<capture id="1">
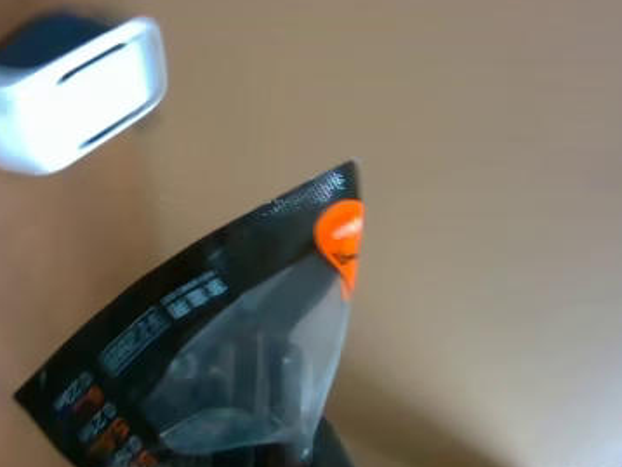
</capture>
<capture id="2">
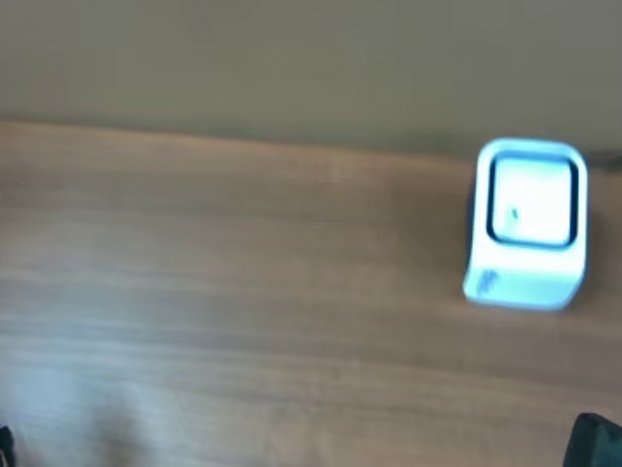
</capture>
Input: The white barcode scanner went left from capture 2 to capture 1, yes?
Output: yes
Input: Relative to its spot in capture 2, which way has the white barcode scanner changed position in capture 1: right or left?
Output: left
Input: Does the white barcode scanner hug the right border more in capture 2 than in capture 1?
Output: yes
